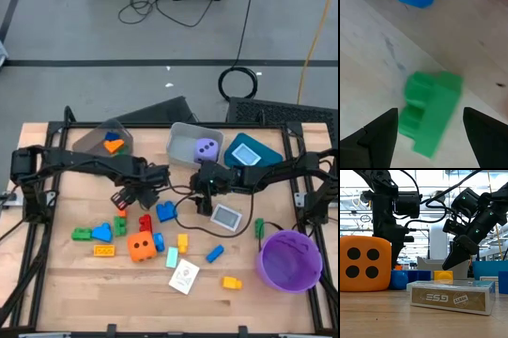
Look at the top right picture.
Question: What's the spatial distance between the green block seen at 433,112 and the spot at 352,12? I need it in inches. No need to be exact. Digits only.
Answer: 4

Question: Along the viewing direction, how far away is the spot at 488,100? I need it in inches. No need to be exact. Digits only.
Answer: 5

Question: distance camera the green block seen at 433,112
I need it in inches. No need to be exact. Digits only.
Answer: 5

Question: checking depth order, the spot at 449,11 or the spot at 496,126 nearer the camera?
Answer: spot at 496,126

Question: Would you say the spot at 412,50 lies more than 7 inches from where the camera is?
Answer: no

